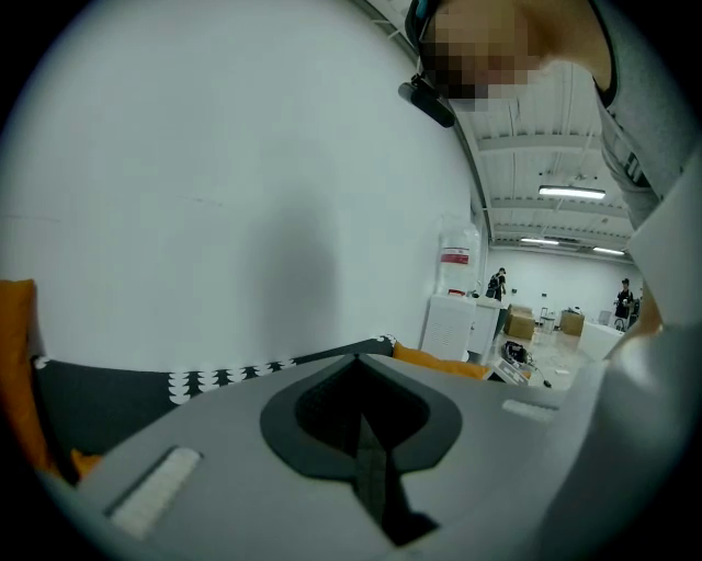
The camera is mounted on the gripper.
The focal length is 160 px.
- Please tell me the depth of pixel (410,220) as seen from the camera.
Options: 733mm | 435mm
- 733mm
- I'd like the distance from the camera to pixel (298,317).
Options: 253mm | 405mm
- 405mm
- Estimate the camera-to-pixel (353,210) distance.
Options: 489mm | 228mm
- 489mm
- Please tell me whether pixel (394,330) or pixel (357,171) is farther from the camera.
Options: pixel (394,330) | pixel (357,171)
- pixel (394,330)
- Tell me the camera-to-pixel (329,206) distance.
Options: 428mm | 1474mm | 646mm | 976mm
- 428mm
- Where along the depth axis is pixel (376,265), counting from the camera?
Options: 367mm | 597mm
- 597mm
